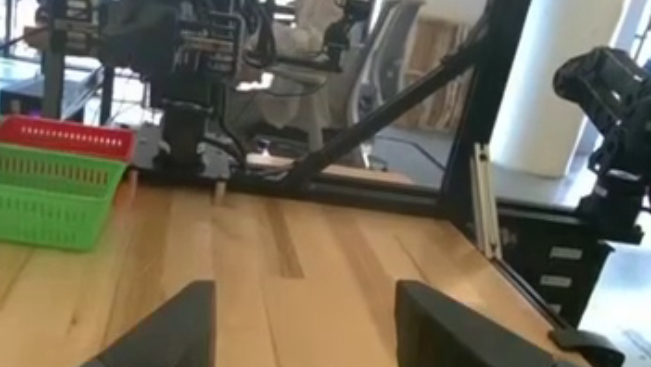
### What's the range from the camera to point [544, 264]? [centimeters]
Depth: 84.2 cm.

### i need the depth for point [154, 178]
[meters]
Depth: 0.717 m.

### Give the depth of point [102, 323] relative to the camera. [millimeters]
Point [102, 323] sits about 420 mm away.

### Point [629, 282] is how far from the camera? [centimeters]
Depth: 287.8 cm.

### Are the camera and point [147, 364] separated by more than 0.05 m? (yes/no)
Yes.

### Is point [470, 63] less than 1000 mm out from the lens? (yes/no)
Yes.

